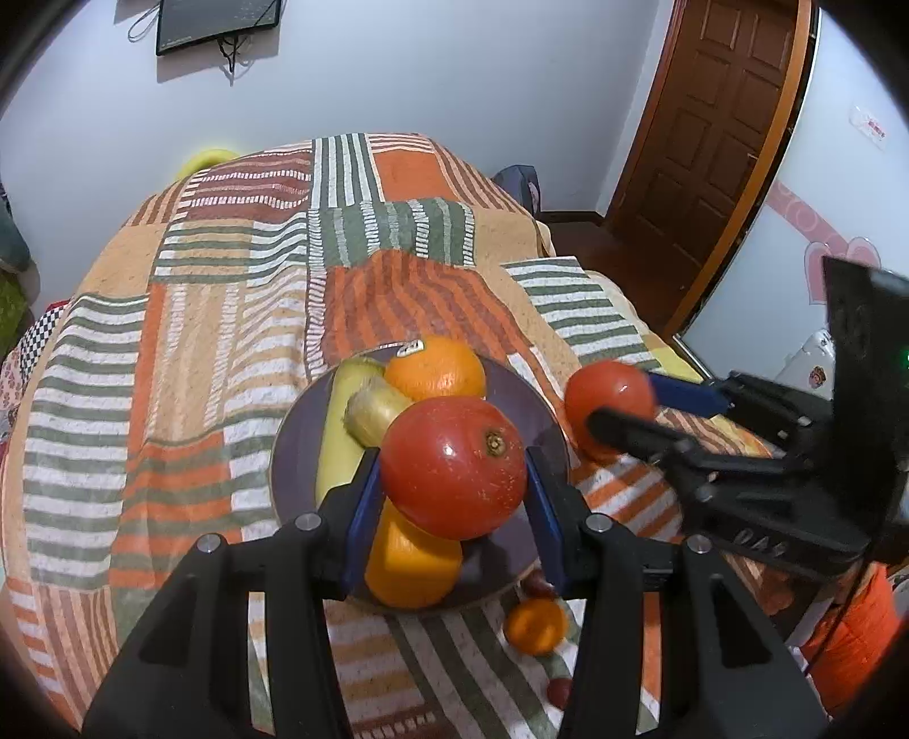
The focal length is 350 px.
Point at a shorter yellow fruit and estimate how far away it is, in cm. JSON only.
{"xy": [377, 411], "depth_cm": 17.6}
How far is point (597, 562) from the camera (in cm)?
6.4
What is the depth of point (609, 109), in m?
1.42
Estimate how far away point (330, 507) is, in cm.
8.2
